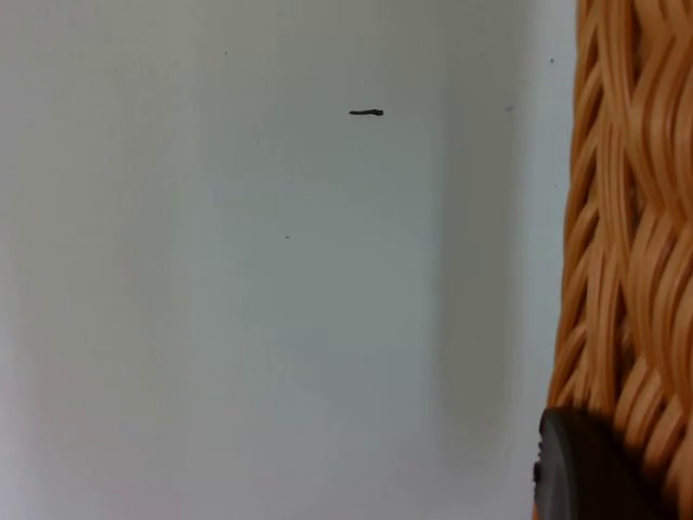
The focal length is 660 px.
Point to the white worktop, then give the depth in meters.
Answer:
[272,272], 0.256 meters

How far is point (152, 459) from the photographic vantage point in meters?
0.254

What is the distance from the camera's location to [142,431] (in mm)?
249

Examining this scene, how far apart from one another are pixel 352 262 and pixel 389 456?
0.096 m

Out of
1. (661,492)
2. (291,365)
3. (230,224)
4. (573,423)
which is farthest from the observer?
(291,365)

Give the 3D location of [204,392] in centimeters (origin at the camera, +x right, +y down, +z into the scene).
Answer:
(-5.6, 4.6, 25.6)

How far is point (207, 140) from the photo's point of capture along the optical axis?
9.15 inches

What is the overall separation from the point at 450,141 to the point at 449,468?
6.18 inches

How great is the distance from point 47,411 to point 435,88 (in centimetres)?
18.8

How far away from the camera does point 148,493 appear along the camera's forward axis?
25.7 cm

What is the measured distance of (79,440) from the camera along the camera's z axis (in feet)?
0.786

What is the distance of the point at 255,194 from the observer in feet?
0.803

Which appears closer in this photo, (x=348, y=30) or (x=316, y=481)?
(x=348, y=30)

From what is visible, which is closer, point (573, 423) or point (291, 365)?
point (573, 423)

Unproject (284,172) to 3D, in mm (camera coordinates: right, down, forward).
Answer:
(-25, -37, 248)

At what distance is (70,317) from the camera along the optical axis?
22.7 cm

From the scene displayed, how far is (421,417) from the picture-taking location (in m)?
0.308

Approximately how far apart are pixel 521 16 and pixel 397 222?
0.099 meters
